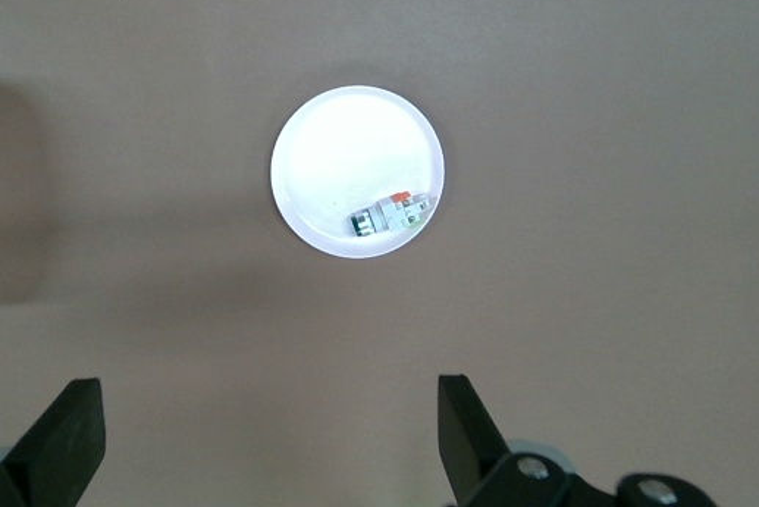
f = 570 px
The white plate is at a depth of 61.7 cm.
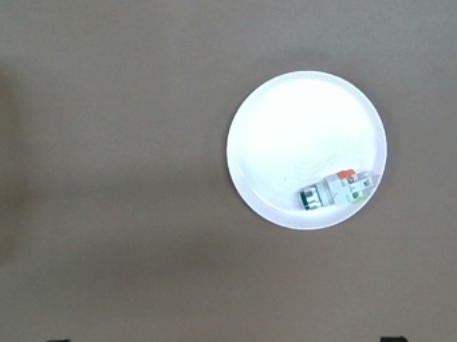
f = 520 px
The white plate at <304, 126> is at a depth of 61.1 cm.
